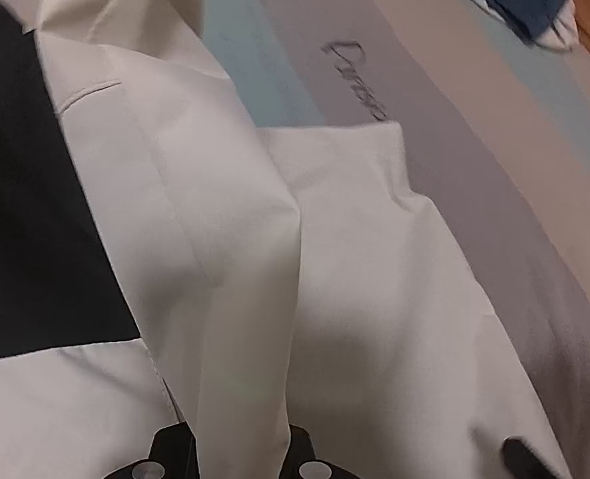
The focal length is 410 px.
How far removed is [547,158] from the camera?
366 mm

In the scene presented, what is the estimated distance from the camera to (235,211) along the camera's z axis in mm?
97

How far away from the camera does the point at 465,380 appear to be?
224mm

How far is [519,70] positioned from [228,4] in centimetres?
35.0

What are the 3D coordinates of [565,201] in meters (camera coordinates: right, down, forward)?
(0.261, -0.046, 0.338)

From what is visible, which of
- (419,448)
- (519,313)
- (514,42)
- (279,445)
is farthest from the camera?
(514,42)

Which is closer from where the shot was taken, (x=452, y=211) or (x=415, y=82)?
(x=452, y=211)

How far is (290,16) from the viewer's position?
0.410 m

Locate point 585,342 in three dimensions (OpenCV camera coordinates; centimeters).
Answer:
(23.3, 6.8, 26.2)

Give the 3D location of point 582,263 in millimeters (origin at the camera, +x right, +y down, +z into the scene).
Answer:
(255, 9, 303)

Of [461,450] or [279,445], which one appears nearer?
[279,445]

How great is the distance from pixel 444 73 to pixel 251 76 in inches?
8.10

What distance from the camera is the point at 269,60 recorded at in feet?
1.229

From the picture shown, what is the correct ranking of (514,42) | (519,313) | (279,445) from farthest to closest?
(514,42), (519,313), (279,445)

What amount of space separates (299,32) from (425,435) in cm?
38.1

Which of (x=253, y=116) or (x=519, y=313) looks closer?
(x=519, y=313)

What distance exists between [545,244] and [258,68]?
0.965ft

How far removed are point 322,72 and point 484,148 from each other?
0.165 metres

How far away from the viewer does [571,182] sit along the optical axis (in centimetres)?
35.3

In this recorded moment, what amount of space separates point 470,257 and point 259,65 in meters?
0.250

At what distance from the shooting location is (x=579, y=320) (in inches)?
10.73

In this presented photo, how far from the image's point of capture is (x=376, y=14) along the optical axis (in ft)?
1.423

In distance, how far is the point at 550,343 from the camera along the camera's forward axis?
260 millimetres
